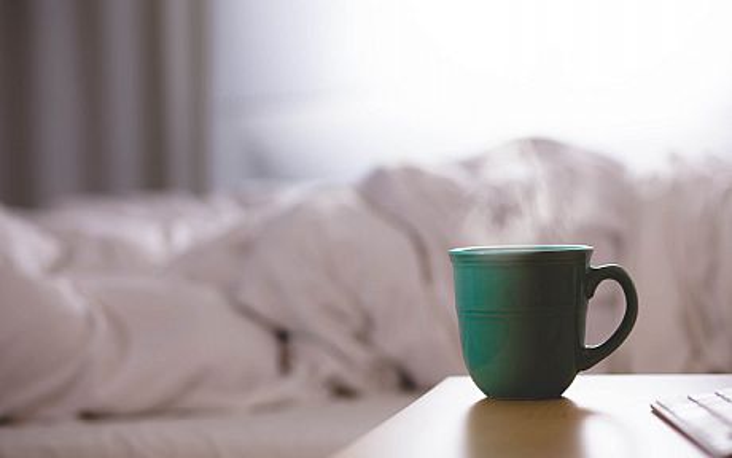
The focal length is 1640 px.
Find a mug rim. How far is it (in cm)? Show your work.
Location: (517, 252)
Opposite edges: (449, 253), (592, 248)
Apparent span = √((592 - 449)² + (253 - 248)²) = 143 px
Real span ≈ 9.3 cm
Distance = focal length × real span / apparent span = 1640 × 9.3 / 143 = 106.7 cm
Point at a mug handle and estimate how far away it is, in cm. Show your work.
Location: (626, 322)
Opposite edges: (599, 361), (618, 266)
Apparent span = √((618 - 599)² + (361 - 266)²) = 97 px
Real span ≈ 6.5 cm
Distance = focal length × real span / apparent span = 1640 × 6.5 / 97 = 109.9 cm
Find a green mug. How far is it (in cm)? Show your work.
Location: (532, 317)
Opposite edges: (460, 331), (635, 294)
Apparent span = √((635 - 460)² + (331 - 294)²) = 179 px
Real span ≈ 11.6 cm
Distance = focal length × real span / apparent span = 1640 × 11.6 / 179 = 106.3 cm
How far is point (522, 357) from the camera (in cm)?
106.3
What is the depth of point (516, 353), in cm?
106.5
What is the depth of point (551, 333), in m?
1.067
